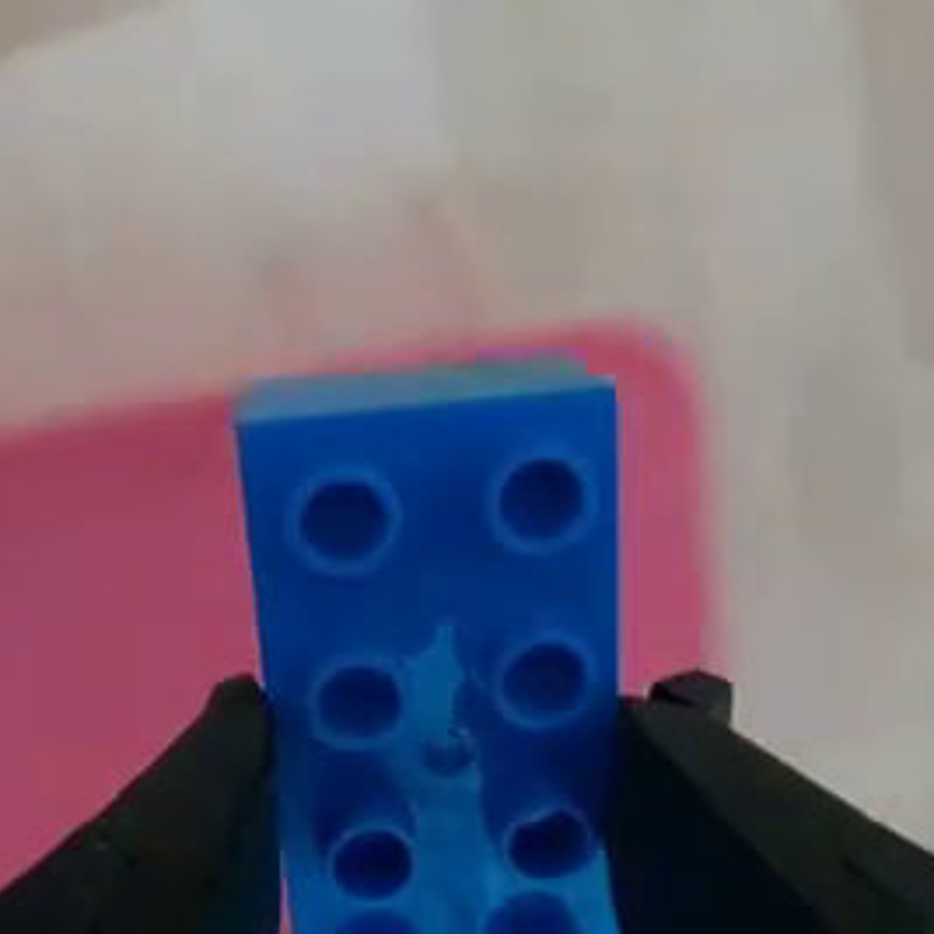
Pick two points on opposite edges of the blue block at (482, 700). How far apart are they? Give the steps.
Physical span ≈ 2.9 cm
Opposite edges: (269, 716), (618, 691)
Span in the image = √((618 − 269)² + (716 − 691)²) = 350 px
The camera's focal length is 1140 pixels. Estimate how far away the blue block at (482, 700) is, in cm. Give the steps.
Depth = focal length × physical span / span in the image = 1140 × 2.9 / 350 = 9.4 cm
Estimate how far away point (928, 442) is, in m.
0.27
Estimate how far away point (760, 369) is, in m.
0.27
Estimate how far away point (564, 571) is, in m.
0.09
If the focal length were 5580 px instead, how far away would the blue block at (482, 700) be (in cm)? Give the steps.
Depth = focal length × physical span / span in the image = 5580 × 2.9 / 350 = 46.2 cm
